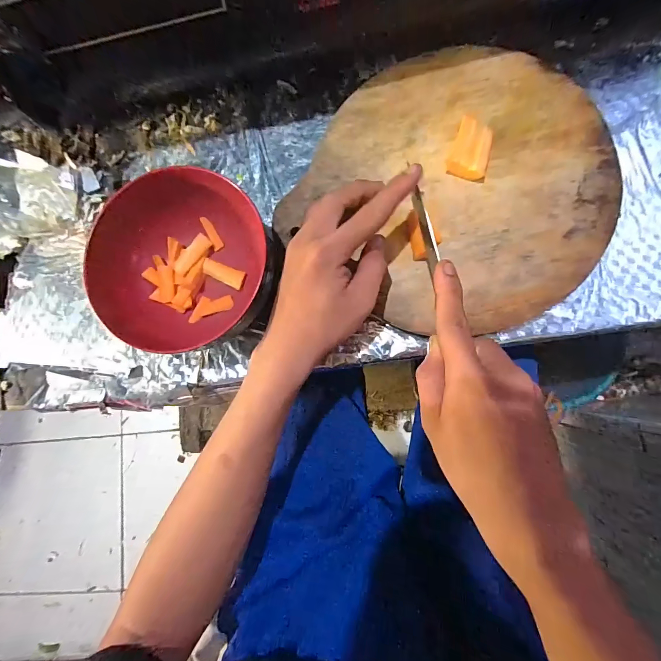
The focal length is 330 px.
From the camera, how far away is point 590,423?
2.101ft

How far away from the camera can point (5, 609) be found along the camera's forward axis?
38.35 inches

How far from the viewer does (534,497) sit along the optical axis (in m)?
0.17

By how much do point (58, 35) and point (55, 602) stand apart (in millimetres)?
1365

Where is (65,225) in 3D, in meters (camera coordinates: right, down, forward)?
(-0.265, -0.105, 0.333)

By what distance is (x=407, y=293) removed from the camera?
27.1cm

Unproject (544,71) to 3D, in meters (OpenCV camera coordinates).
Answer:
(0.174, -0.210, 0.270)

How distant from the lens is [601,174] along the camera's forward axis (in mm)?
256

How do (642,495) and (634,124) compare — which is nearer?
(634,124)

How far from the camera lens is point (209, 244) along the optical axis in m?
0.31

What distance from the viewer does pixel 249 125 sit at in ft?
1.05

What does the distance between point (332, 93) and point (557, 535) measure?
1.234 ft

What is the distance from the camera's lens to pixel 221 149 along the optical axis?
32.4 centimetres

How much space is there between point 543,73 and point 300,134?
8.15 inches

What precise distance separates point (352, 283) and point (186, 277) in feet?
0.53

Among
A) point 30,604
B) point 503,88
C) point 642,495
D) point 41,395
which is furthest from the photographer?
point 30,604

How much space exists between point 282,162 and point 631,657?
0.41 meters

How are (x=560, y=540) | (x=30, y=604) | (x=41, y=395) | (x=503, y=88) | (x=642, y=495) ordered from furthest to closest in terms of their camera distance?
1. (x=30, y=604)
2. (x=642, y=495)
3. (x=41, y=395)
4. (x=503, y=88)
5. (x=560, y=540)

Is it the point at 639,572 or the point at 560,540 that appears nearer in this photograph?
the point at 560,540

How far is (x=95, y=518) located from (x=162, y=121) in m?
1.12

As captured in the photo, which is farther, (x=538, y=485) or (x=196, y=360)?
(x=196, y=360)

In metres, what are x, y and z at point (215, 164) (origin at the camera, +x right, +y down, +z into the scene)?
(-0.112, -0.161, 0.323)

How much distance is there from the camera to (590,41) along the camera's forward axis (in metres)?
0.29
